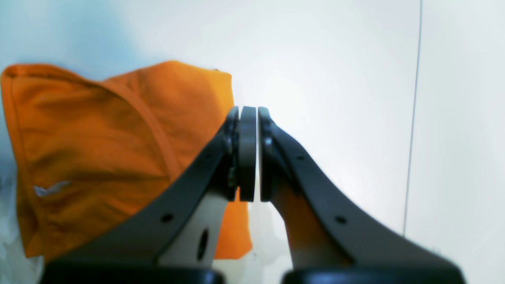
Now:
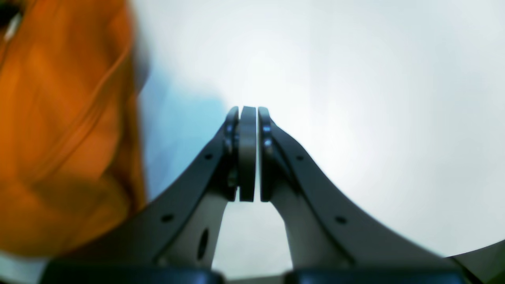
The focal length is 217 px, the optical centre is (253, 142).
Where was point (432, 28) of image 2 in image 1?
[487, 189]
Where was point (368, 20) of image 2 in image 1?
[441, 177]
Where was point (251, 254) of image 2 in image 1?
out of view
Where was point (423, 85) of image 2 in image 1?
[478, 230]
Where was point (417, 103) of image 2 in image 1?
[472, 244]
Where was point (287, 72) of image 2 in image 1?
[376, 206]
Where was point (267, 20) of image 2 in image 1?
[366, 166]
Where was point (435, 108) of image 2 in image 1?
[485, 250]
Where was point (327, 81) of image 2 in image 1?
[405, 217]
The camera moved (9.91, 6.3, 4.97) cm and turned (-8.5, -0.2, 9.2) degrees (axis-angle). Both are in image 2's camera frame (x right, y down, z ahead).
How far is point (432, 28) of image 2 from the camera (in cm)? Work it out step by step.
In image 1: (487, 189)
Lens distortion: too large to triangulate
Depth ~ 15.9 cm
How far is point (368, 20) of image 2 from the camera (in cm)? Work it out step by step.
In image 1: (441, 177)
Lens distortion: small
With the camera's turn undone = (441, 177) rotated by (8.5, 0.2, -9.2) degrees = (442, 114)
Shift in y = 114 - 20 = 94 px
Pixels from centre = 114 - 142 = -28 px
Depth = (focal length * move down - pixels from centre * move ahead) / shift = (217 * 6.3 - (-28) * 4.97) / 94 = (1367.1 - (-139.16)) / 94 = 1506.26 / 94 = 16.0 cm
